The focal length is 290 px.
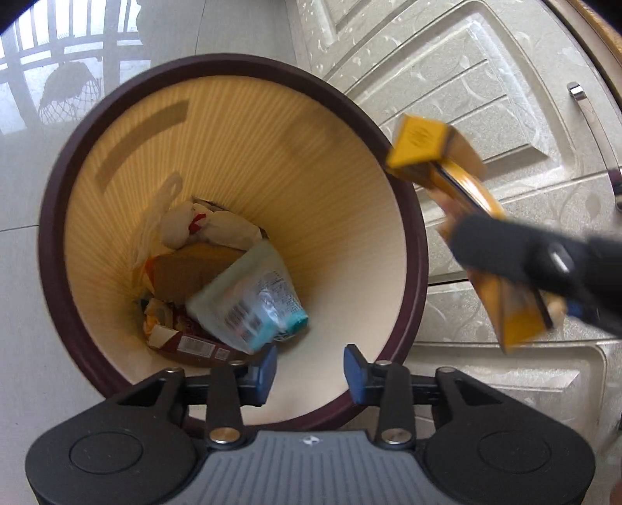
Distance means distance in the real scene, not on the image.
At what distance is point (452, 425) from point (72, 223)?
0.572 ft

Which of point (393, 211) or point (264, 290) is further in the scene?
point (264, 290)

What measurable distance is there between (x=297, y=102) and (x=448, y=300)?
0.22 meters

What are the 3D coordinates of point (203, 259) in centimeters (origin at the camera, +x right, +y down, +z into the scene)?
(-11.2, -2.6, 28.9)

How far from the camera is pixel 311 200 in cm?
27.5

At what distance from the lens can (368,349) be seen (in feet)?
0.65

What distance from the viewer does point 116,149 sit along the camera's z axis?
135mm

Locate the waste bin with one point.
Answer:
(58, 233)

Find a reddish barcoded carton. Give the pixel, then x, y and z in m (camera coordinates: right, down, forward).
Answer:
(194, 346), at (-0.105, 0.057, 0.248)

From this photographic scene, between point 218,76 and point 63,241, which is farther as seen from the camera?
point 218,76

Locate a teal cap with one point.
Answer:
(298, 324)

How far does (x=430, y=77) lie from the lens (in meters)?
0.23

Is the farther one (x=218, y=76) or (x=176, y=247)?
(x=176, y=247)

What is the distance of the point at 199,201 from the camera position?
300 millimetres

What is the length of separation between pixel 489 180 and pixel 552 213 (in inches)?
2.65

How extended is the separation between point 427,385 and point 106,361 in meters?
0.13

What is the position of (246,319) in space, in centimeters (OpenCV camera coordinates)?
(-6.0, 3.4, 27.2)

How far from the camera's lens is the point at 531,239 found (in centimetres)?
5.7

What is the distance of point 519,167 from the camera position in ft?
0.59

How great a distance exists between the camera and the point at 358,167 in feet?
0.73
